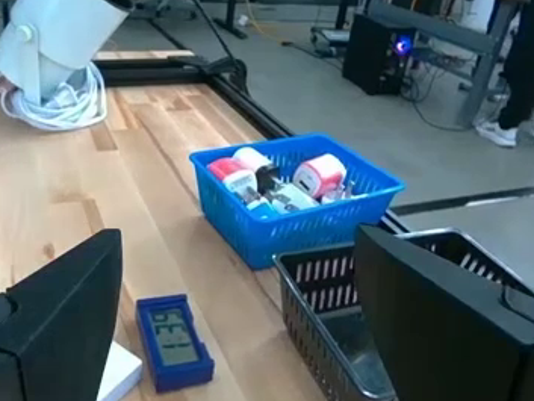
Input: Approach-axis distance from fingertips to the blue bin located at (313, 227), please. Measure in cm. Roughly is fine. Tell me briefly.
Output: 25 centimetres from the fingertips.
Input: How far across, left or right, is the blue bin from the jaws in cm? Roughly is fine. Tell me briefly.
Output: Looks like 7 centimetres to the right.
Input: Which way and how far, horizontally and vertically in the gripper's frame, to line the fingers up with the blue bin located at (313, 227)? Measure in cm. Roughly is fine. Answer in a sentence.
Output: You'd move 7 centimetres to the right and 12 centimetres down.
